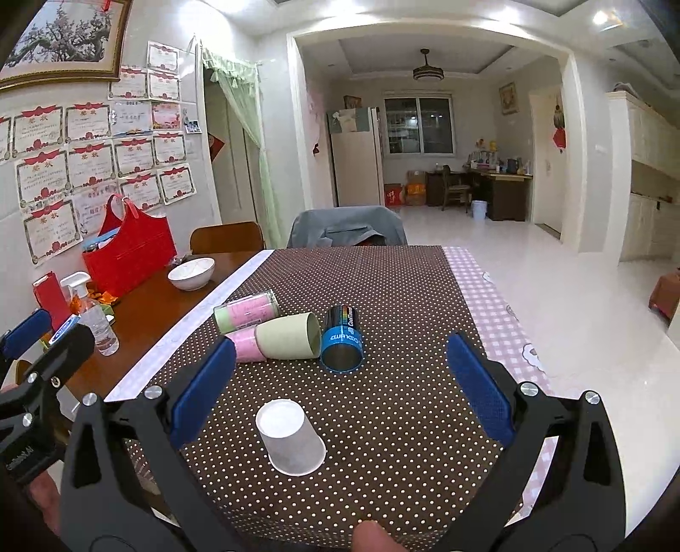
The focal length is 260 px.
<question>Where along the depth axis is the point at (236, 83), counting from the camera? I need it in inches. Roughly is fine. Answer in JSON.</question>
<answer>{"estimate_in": 65}</answer>
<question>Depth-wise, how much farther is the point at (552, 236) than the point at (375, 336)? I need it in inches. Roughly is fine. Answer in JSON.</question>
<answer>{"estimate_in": 87}</answer>
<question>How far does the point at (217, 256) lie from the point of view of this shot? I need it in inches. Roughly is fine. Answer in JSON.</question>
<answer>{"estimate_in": 39}</answer>
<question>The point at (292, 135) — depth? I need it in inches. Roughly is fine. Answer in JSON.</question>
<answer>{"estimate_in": 89}</answer>
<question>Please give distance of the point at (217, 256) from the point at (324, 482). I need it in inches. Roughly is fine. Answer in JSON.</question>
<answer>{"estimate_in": 37}</answer>
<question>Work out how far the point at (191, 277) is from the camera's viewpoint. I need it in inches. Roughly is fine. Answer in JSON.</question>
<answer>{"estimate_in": 27}</answer>
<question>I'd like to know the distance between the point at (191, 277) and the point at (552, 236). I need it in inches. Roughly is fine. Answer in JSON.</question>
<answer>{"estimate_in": 152}</answer>
